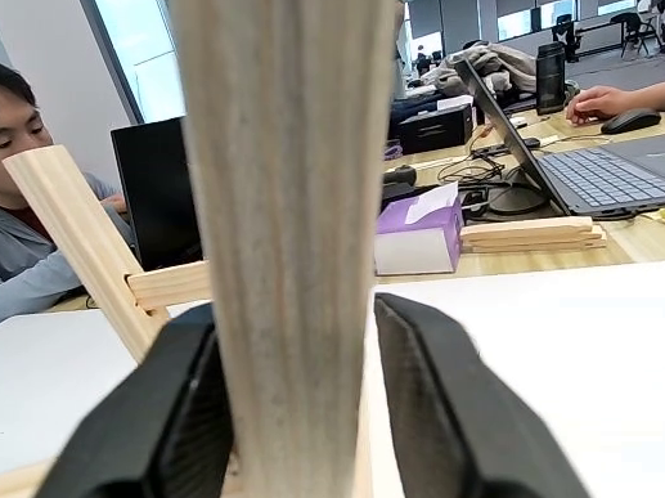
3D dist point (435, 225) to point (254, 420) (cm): 40.6
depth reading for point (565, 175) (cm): 65.1
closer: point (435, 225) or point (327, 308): point (327, 308)
